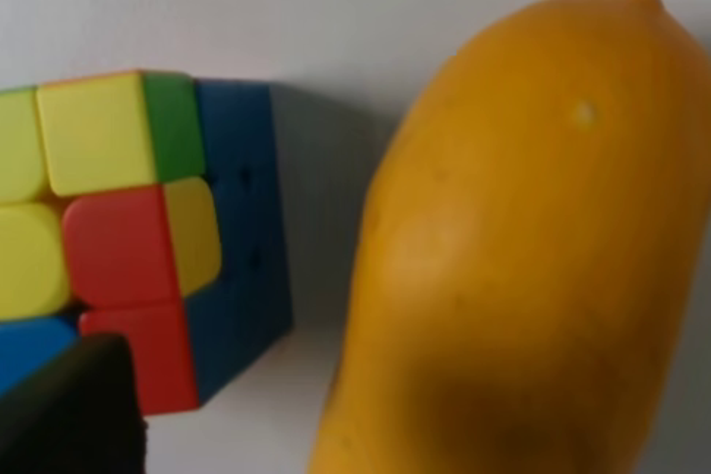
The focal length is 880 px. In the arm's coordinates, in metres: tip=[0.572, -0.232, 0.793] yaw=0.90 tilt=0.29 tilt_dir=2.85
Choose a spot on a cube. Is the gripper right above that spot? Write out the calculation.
Cube: at (120, 132)
Where the gripper would land: (495, 314)
Offset right in the picture ≈ -0.059 m
Offset up in the picture ≈ 0.028 m
Picture right, in the arm's axes = (cos(yaw), sin(yaw)) = (cos(0.90), sin(0.90)) = (0.622, 0.783)
Picture up, in the arm's axes = (-sin(yaw), cos(yaw)) = (-0.783, 0.622)
Move = offset right × picture right + offset up × picture up = -0.059 × (0.622, 0.783) + 0.028 × (-0.783, 0.622) = (-0.059, -0.029) m
Goal = tip + move = (0.572, -0.232) + (-0.059, -0.029) = (0.513, -0.261) m
Length of the move = √((-0.059)² + (-0.029)²) = 0.066 m
Lined up (within 0.02 m)? 0.066 ≥ 0.02, so no
